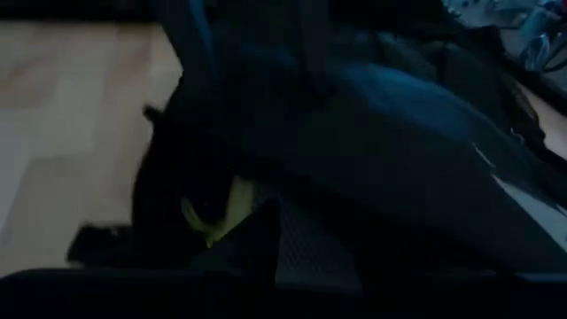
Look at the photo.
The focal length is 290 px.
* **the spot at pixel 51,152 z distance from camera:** 22.8 cm.
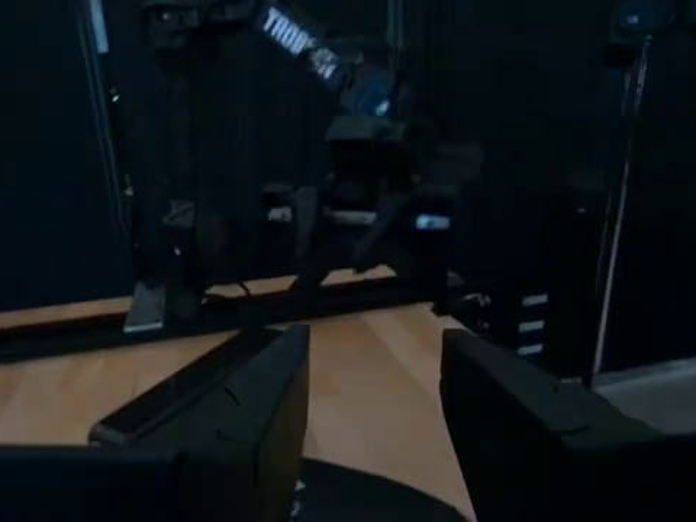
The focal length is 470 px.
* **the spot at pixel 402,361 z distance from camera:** 55.5 cm.
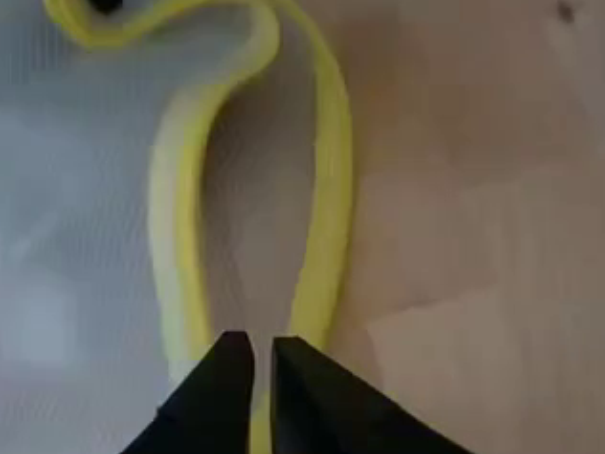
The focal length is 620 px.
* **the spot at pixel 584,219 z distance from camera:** 22.8 cm.
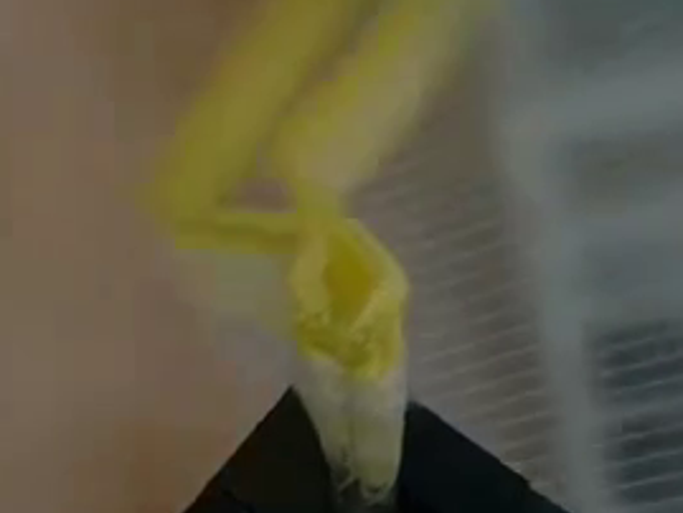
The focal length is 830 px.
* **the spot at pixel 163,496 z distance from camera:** 14.5 cm.
